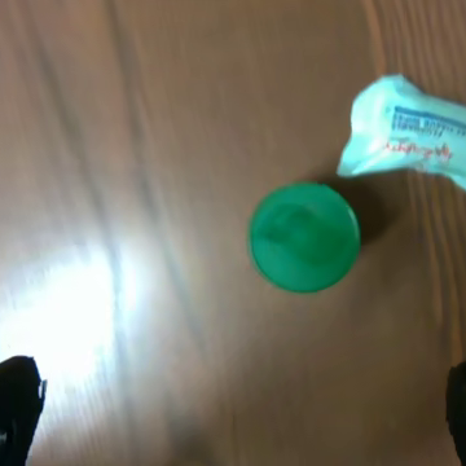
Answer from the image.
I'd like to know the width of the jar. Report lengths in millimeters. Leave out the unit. 64
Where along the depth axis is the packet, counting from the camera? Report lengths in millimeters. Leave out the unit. 274
